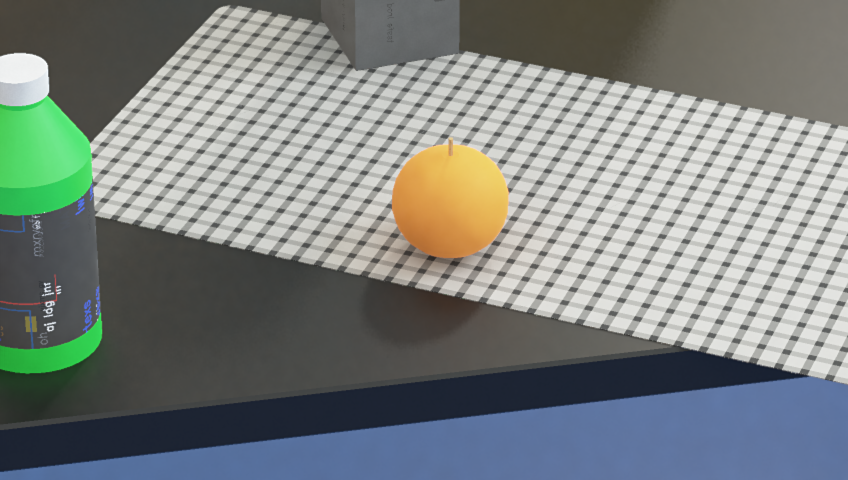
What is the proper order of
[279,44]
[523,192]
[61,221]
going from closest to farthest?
[61,221], [523,192], [279,44]

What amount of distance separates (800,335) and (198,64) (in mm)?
437

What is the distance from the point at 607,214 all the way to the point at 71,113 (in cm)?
32.5

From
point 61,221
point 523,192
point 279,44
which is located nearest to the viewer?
point 61,221

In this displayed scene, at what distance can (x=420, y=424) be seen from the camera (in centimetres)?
281.4

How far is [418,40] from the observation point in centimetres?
198.0

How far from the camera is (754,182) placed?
187.3 cm

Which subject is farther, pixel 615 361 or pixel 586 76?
pixel 586 76

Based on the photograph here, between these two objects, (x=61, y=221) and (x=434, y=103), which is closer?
(x=61, y=221)

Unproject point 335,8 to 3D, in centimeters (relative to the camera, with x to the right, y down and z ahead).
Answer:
(-5.3, -13.8, 199.6)

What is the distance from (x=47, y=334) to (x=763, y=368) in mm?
374

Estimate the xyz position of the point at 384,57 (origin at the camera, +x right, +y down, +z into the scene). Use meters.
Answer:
(-0.023, -0.108, 1.979)

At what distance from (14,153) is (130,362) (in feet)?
0.448

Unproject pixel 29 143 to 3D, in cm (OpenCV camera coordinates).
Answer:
(-19.6, -4.8, 165.5)

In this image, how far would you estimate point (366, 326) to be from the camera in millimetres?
1752

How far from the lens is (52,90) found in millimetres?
1959

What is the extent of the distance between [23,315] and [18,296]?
1.2cm

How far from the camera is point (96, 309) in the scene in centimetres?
172.4

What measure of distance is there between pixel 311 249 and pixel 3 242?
0.205 metres

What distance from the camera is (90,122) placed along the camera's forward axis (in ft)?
6.326

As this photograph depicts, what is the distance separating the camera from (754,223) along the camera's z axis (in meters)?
1.837

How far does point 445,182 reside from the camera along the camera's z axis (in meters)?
1.771
